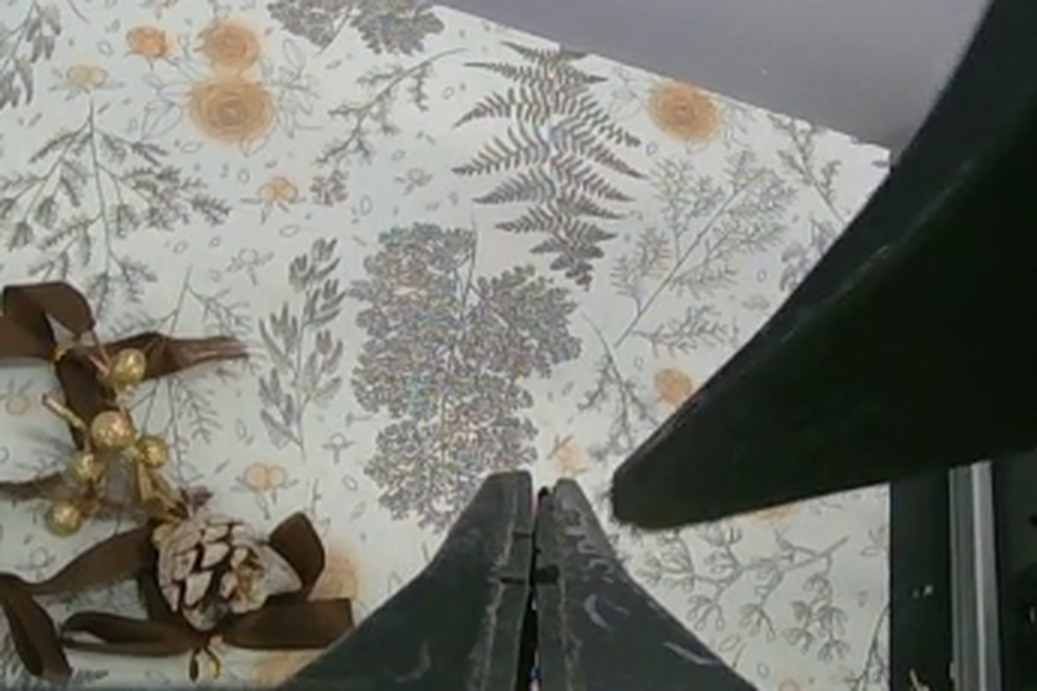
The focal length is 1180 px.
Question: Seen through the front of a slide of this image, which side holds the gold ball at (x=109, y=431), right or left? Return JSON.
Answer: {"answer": "left"}

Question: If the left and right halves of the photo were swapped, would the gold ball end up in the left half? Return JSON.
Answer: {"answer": "no"}

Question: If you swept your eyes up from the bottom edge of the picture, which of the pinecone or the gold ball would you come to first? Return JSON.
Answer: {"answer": "the pinecone"}

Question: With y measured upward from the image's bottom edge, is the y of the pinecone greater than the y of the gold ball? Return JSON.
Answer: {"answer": "no"}

